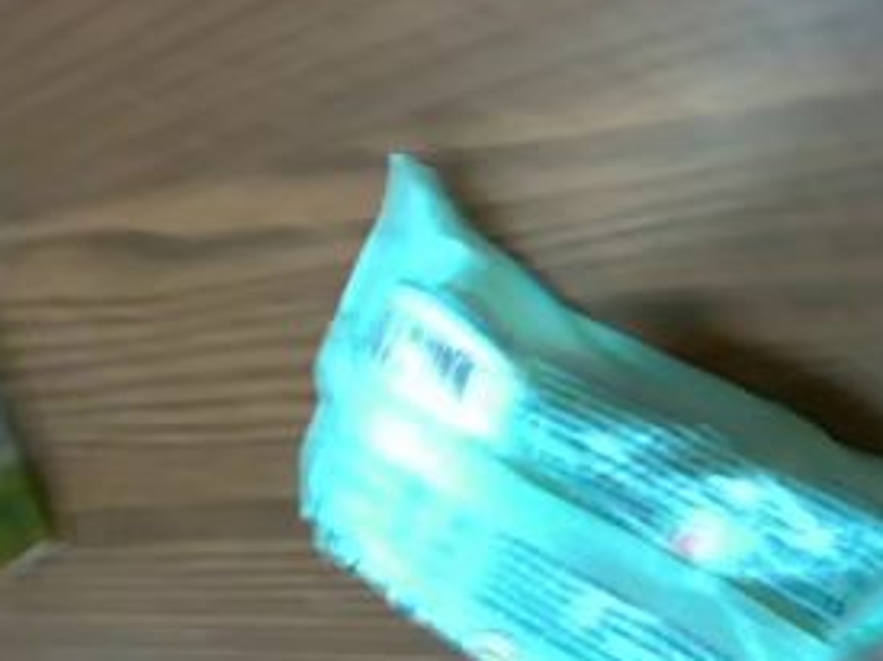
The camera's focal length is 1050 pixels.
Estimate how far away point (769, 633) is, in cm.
17.6
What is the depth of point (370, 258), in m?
0.20
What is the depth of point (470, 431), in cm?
18.3
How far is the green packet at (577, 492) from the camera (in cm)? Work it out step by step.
Actual size ~ 11.3 cm
Edge pixels: (324, 338), (850, 660)
Size in the image = sqrt((850 - 324)**2 + (660 - 338)**2) = 617 px
Depth = focal length * actual size / size in the image = 1050 * 11.3 / 617 = 19.2 cm
